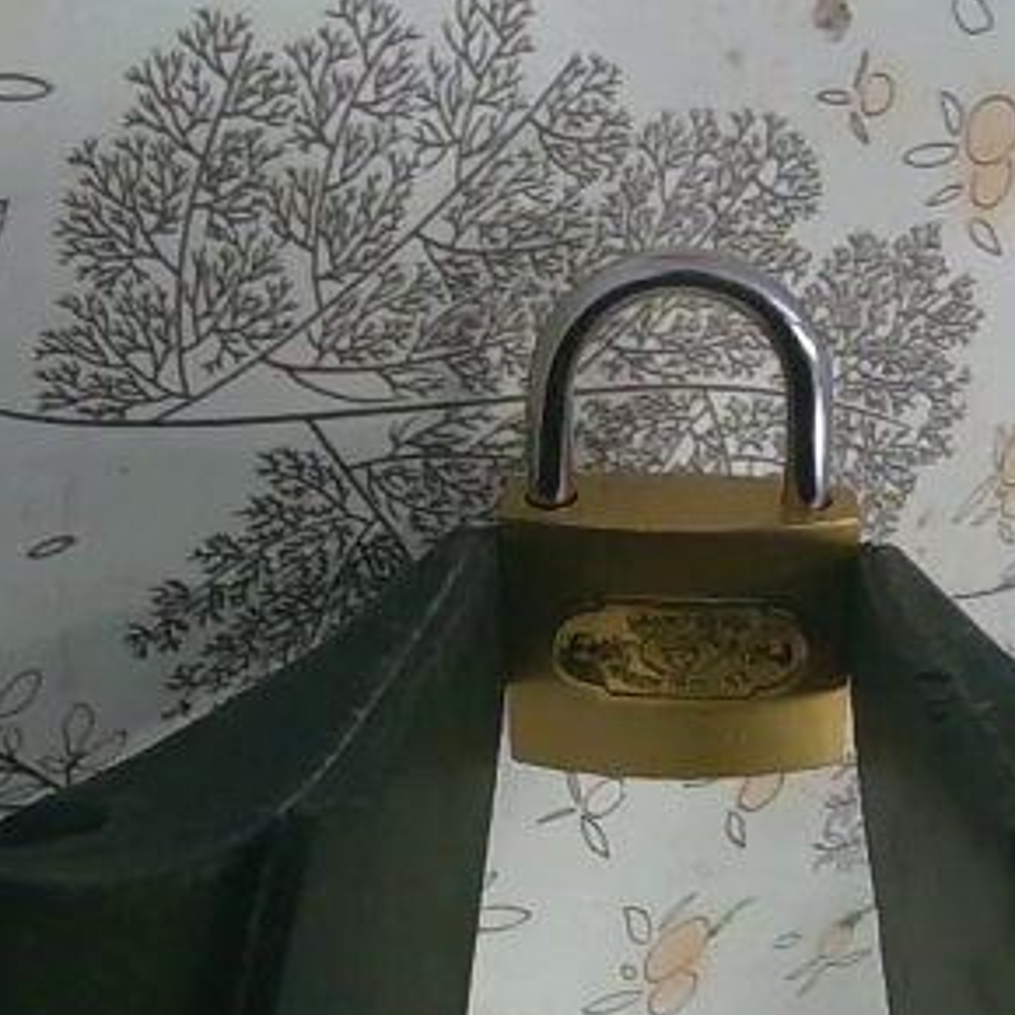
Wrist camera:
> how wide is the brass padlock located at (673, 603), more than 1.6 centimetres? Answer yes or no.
Yes
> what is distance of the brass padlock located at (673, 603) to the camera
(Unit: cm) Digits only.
13.9
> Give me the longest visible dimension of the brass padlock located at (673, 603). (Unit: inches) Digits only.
2.1
